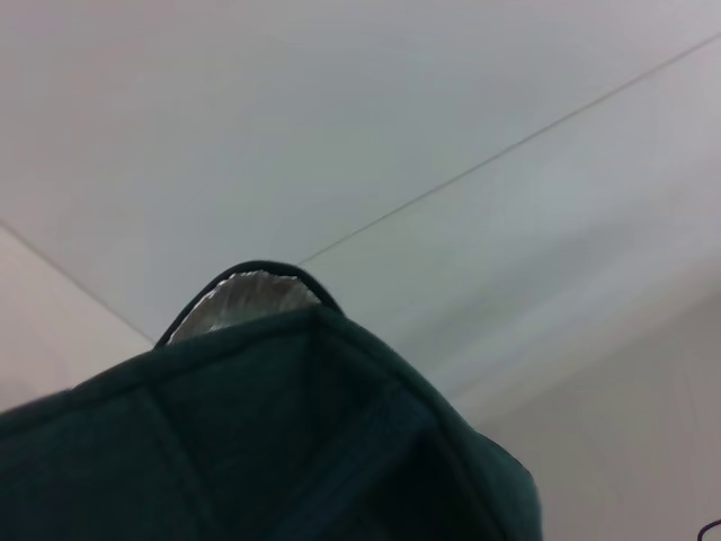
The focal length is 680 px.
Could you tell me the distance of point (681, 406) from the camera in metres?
1.613

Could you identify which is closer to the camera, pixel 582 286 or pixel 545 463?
pixel 582 286

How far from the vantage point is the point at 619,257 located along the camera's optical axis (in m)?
1.070

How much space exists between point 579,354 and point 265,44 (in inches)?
47.52

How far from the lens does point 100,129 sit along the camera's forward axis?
44.0 centimetres

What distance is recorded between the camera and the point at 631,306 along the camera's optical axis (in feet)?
4.369

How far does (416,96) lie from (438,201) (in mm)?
166

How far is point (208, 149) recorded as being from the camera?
1.625ft

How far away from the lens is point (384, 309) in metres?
0.849

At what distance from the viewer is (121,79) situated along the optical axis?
41.7 cm

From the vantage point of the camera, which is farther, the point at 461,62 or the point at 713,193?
the point at 713,193

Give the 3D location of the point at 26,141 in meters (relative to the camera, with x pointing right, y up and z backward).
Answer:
(-0.200, 0.081, -0.424)

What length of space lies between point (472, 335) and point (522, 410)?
2.232 feet

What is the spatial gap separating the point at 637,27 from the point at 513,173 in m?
0.175

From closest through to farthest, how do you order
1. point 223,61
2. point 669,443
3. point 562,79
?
point 223,61 → point 562,79 → point 669,443

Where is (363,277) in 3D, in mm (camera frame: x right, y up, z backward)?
(11, -5, -756)

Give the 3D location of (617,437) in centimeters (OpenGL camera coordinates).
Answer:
(61.9, -38.5, -162.3)

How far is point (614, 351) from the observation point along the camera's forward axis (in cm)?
162.3

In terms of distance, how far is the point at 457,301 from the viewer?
0.933 metres

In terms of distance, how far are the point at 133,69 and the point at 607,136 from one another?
518 millimetres

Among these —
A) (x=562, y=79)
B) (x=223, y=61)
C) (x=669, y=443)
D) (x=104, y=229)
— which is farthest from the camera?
(x=669, y=443)

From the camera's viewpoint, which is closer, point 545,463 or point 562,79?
point 562,79

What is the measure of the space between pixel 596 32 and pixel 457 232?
258 mm
